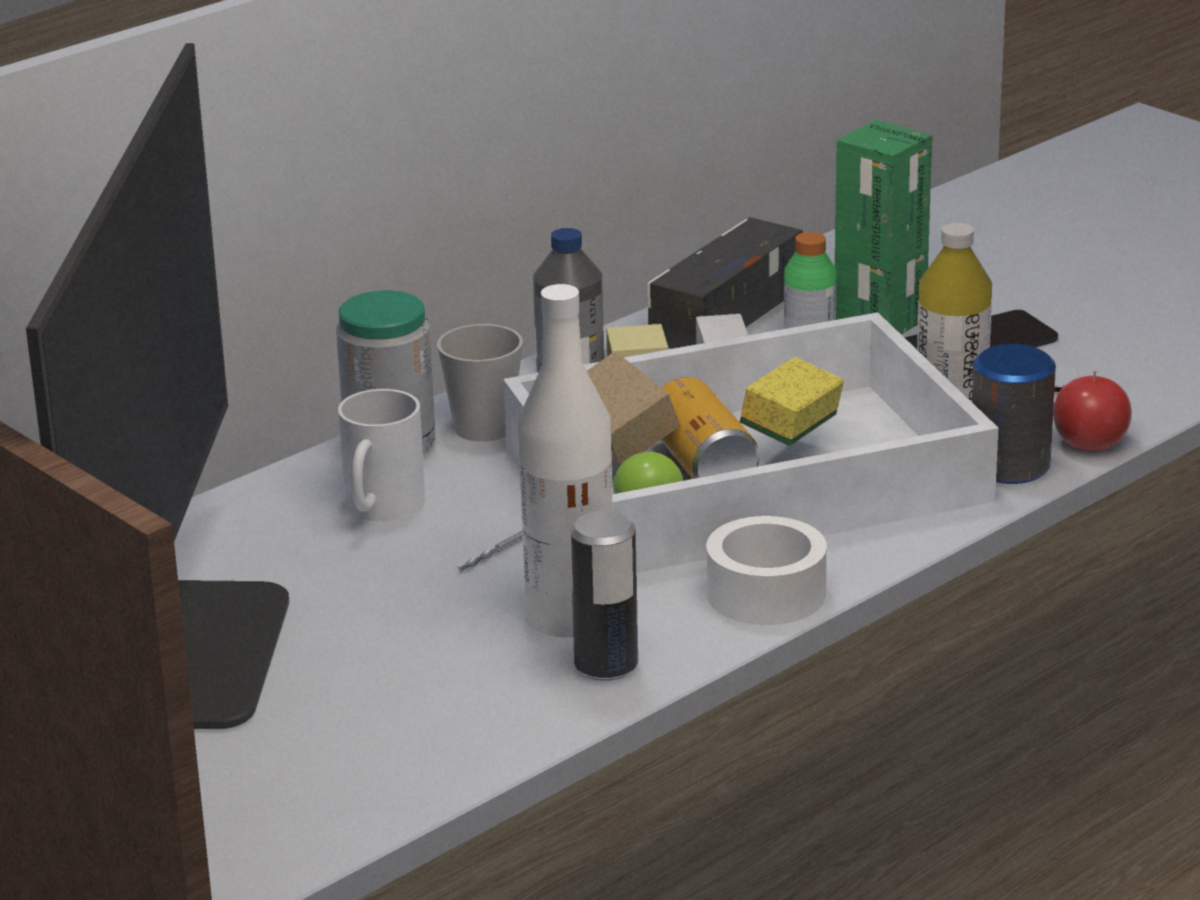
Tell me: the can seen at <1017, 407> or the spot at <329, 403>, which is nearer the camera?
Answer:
the can seen at <1017, 407>
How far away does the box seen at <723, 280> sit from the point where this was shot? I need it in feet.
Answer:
9.5 feet
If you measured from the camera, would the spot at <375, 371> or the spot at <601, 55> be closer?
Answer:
the spot at <375, 371>
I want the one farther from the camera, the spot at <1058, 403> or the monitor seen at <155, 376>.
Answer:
the spot at <1058, 403>
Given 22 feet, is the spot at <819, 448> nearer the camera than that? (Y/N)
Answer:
Y
